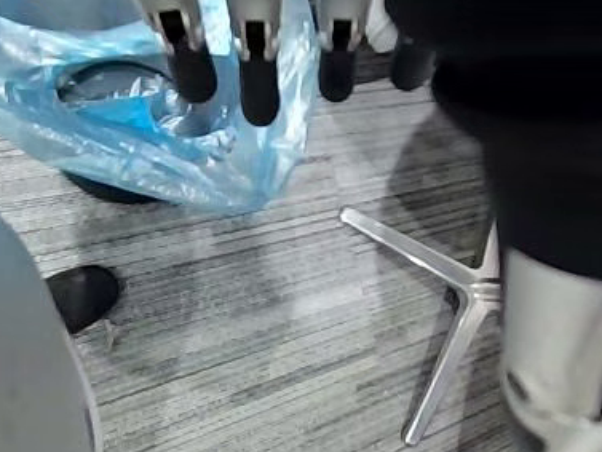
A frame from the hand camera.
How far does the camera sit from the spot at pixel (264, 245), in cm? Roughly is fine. 64 centimetres.
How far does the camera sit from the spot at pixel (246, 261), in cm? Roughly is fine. 63 centimetres.
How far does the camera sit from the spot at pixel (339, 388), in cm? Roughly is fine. 66 centimetres.
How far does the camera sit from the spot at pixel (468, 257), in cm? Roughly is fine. 77 centimetres.
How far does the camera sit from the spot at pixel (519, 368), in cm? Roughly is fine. 8 centimetres.
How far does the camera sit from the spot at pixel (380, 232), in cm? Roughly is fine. 68 centimetres.
